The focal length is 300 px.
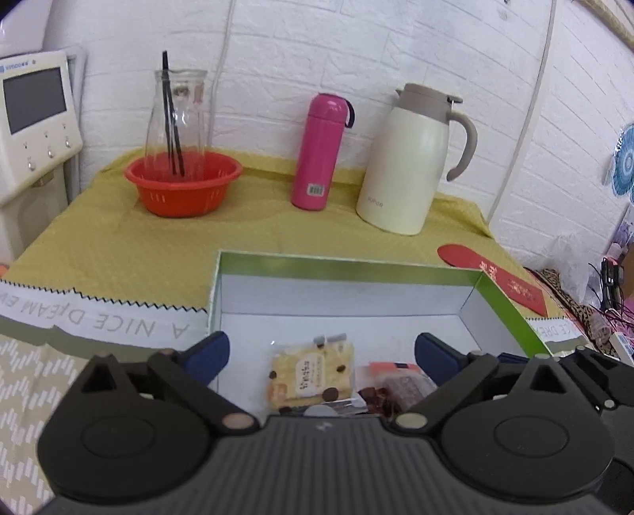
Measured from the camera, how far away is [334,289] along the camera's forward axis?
265 mm

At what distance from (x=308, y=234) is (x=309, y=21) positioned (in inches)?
14.72

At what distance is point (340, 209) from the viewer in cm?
53.7

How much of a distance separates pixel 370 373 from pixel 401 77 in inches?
19.75

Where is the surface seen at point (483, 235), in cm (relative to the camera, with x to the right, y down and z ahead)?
(37.1, -6.7, 62.6)

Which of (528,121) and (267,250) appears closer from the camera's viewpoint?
(267,250)

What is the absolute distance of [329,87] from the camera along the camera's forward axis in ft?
1.50

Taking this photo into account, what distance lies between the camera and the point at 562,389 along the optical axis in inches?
2.37

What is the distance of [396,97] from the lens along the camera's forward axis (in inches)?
18.84

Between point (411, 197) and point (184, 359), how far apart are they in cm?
44.8

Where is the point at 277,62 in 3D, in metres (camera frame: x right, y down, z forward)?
(-0.083, -0.342, 0.414)

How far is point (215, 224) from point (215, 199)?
3.9 centimetres

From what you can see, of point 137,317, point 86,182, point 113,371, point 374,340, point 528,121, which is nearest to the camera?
point 113,371

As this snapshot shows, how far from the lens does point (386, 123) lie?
1.483 ft

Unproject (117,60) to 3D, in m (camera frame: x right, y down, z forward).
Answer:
(-0.382, -0.370, 0.335)

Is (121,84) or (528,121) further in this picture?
(528,121)

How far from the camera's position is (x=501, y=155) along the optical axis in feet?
1.88

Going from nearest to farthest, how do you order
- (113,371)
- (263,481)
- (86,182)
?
(263,481), (113,371), (86,182)

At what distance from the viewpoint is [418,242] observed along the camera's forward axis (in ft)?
1.64

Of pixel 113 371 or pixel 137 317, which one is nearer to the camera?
pixel 113 371

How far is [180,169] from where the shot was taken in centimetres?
37.6

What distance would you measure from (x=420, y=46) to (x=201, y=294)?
0.55 metres

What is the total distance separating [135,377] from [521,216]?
86.6 centimetres
